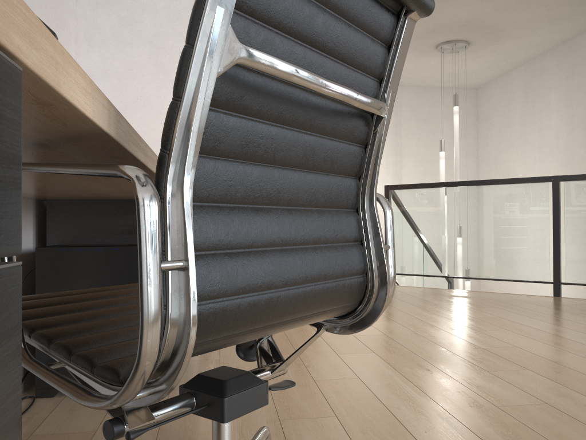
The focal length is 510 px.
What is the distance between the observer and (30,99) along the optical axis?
437 millimetres

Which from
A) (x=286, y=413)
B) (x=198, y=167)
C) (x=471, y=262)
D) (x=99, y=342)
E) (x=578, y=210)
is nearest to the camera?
(x=198, y=167)

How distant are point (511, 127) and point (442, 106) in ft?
3.91

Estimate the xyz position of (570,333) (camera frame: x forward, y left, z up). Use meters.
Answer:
(2.78, -1.52, -0.62)

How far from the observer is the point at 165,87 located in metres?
2.68

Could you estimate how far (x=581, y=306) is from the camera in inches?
146

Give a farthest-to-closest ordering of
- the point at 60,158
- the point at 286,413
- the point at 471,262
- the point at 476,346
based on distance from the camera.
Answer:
the point at 471,262
the point at 476,346
the point at 286,413
the point at 60,158

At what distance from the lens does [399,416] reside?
159 cm

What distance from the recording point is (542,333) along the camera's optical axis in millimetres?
2781

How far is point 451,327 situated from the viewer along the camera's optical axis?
2.95 metres

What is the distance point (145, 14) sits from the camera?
2672 mm

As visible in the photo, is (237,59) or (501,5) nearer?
(237,59)

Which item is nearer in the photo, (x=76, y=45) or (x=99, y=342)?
(x=99, y=342)

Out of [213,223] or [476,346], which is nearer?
[213,223]

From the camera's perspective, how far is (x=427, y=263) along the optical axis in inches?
192

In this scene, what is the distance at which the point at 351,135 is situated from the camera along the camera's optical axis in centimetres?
86

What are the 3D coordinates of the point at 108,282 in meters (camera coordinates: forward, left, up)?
(1.81, 0.66, -0.22)

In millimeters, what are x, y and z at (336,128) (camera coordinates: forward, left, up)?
(818, -70, 148)

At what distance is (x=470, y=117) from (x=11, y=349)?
8230 mm

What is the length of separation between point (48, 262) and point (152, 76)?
1277 mm

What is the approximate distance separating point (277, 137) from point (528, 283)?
21.9ft

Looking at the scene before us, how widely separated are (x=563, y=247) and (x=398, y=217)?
2.28 m

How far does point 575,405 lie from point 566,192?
2.95m
